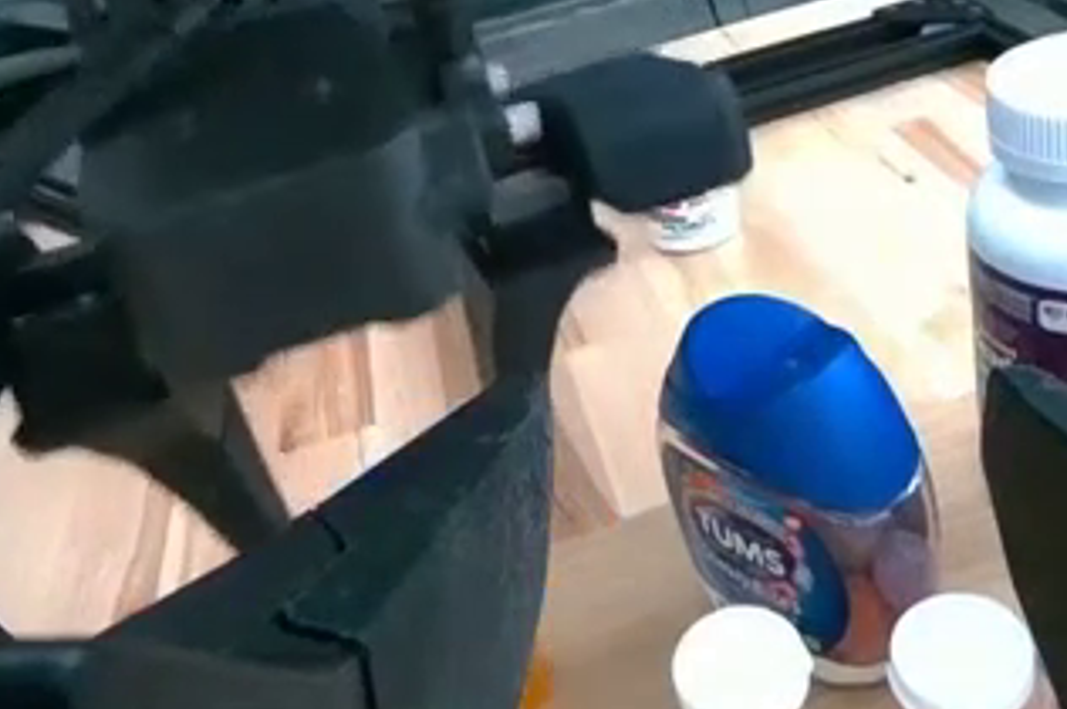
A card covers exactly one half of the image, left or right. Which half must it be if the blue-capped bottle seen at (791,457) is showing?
left

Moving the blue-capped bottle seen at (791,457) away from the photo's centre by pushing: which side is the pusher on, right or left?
left

